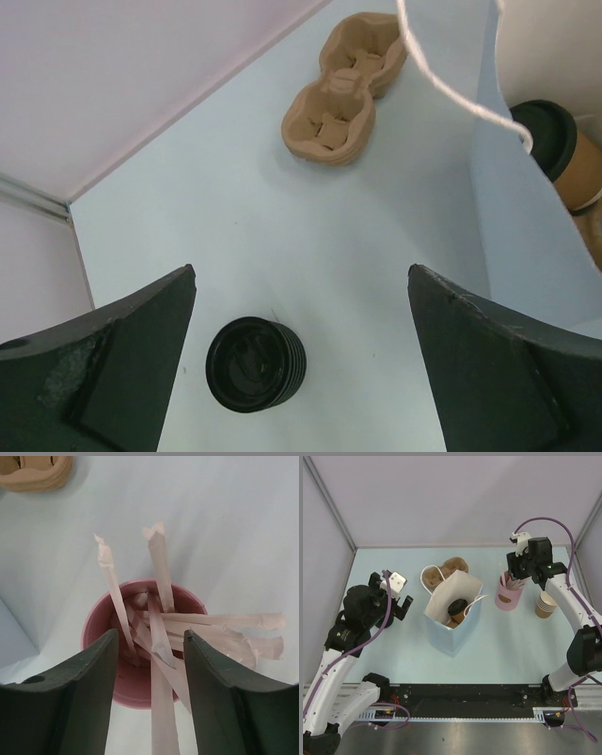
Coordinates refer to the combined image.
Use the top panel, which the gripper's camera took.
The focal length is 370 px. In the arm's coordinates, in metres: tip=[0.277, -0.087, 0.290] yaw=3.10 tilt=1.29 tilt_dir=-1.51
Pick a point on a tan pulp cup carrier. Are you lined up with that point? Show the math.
Tan pulp cup carrier: pixel (347, 89)
Where the gripper would land, going straight down: (393, 337)
Offset right in the picture ≈ -0.018 m
Offset up in the picture ≈ 0.284 m
Picture right, in the arm's axes = (cos(yaw), sin(yaw)) = (cos(3.10), sin(3.10)) = (-0.999, 0.042)
Picture up, in the arm's axes = (-sin(yaw), cos(yaw)) = (-0.042, -0.999)
Move = offset right × picture right + offset up × picture up = -0.018 × (-0.999, 0.042) + 0.284 × (-0.042, -0.999) = (0.006, -0.284) m
New position = tip + move = (0.277, -0.087) + (0.006, -0.284) = (0.283, -0.371) m
Length of the move = √(0.006² + (-0.284)²) = 0.284 m
Lined up (within 0.02 m)? 0.284 ≥ 0.02, so no
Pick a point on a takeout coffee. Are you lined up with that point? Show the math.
Takeout coffee: pixel (555, 156)
Where the gripper would land, going straight down: (393, 337)
Offset right in the picture ≈ 0.154 m
Offset up in the picture ≈ 0.120 m
Picture right, in the arm's axes = (cos(yaw), sin(yaw)) = (cos(3.10), sin(3.10)) = (-0.999, 0.042)
Picture up, in the arm's axes = (-sin(yaw), cos(yaw)) = (-0.042, -0.999)
Move = offset right × picture right + offset up × picture up = 0.154 × (-0.999, 0.042) + 0.120 × (-0.042, -0.999) = (-0.159, -0.113) m
New position = tip + move = (0.277, -0.087) + (-0.159, -0.113) = (0.118, -0.200) m
Length of the move = √((-0.159)² + (-0.113)²) = 0.195 m
Lined up (within 0.02 m)? 0.195 ≥ 0.02, so no
